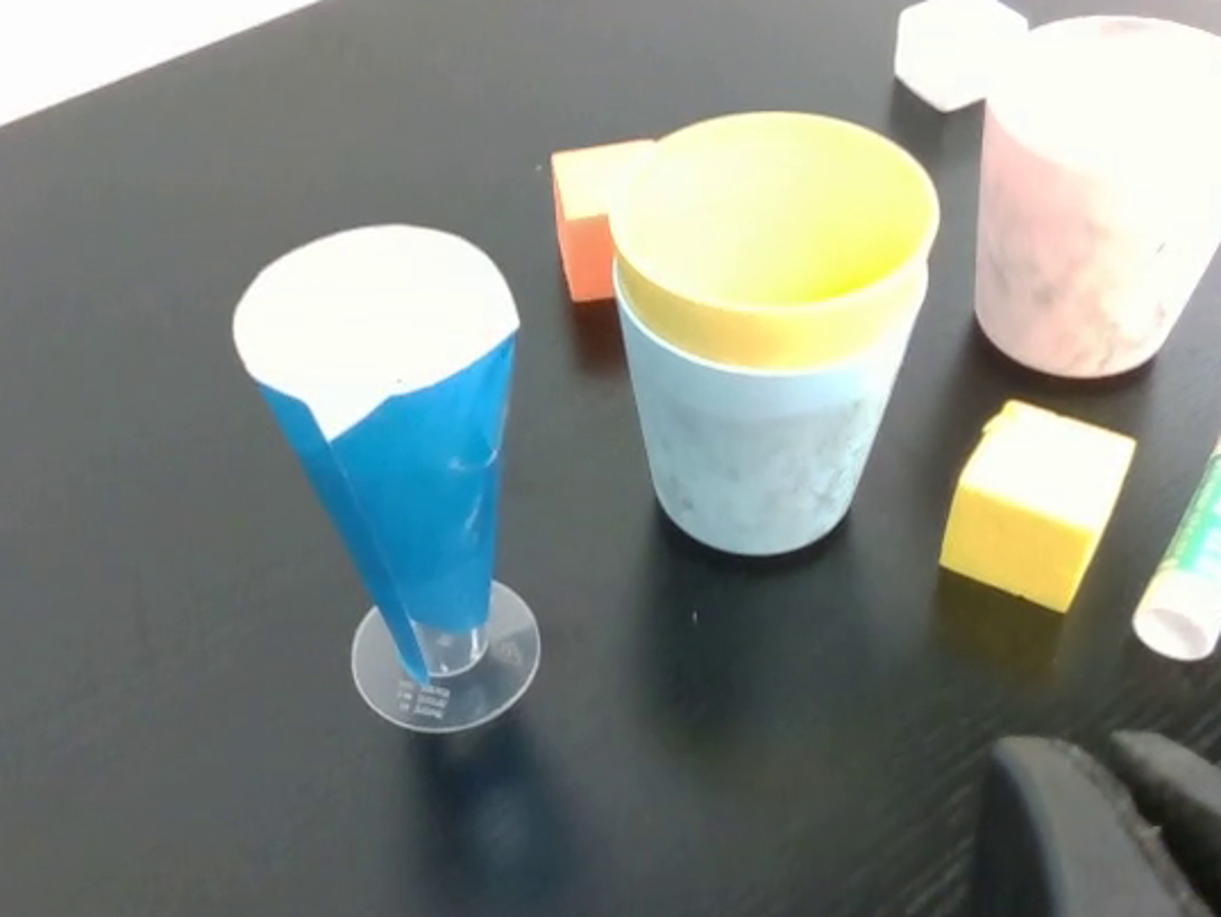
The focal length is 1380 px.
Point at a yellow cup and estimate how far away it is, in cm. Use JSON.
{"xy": [772, 228], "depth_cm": 37.1}
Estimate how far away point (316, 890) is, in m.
0.336
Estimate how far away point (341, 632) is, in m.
0.389
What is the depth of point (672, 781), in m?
0.350
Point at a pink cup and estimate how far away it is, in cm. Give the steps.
Position in the image: (1124, 182)
Edge pixels: (984, 125), (1214, 252)
Span in pixels = √((1214 − 984)² + (252 − 125)²) = 263 px
Real span ≈ 7.5 cm
Distance from the camera = focal length × real span ÷ span in pixels = 1380 × 7.5 ÷ 263 = 39.4 cm
